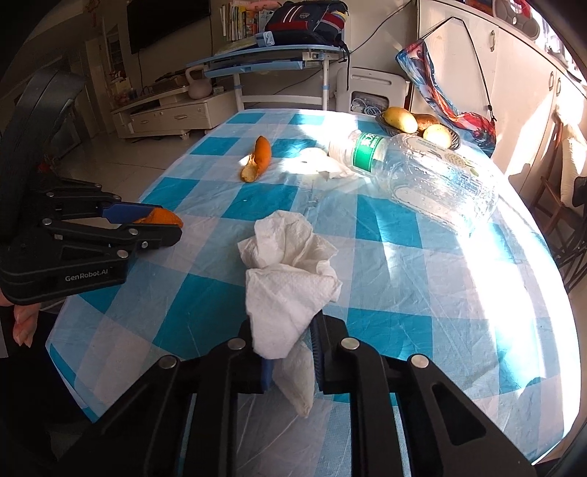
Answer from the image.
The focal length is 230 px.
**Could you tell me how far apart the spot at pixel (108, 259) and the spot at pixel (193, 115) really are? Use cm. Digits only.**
153.9

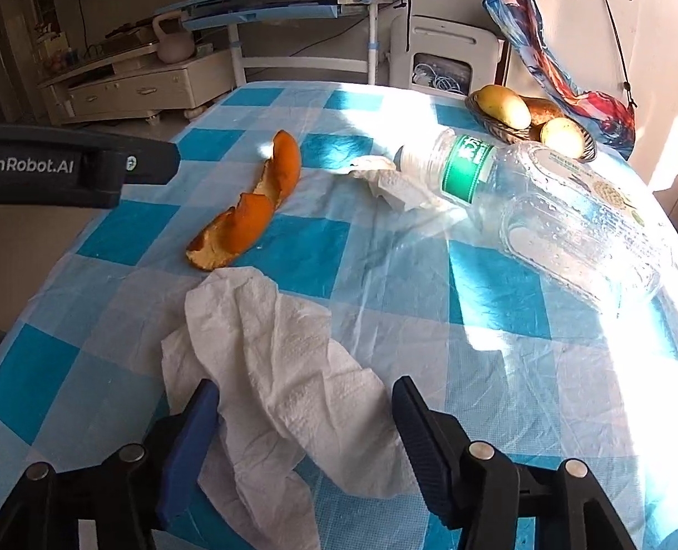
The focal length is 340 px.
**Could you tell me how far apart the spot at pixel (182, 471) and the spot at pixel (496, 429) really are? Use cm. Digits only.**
10.9

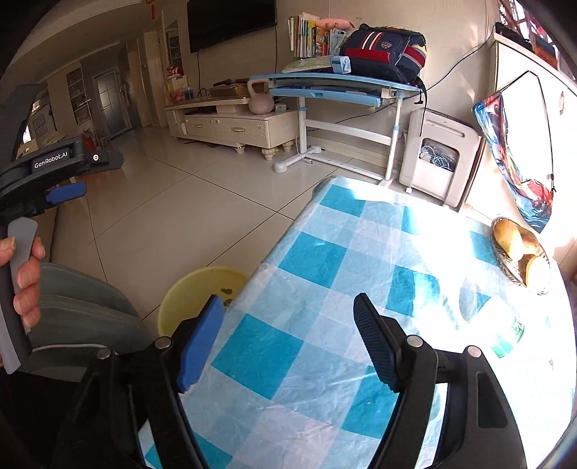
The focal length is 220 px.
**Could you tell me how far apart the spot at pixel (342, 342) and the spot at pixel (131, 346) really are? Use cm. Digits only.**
50.1

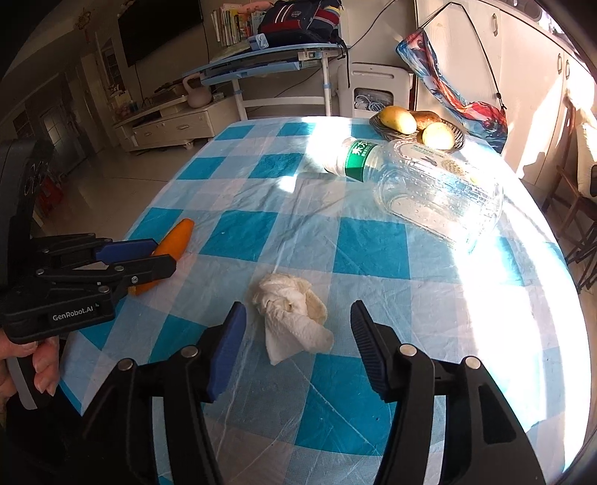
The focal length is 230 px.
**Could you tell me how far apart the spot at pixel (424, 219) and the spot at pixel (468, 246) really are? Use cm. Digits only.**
4.7

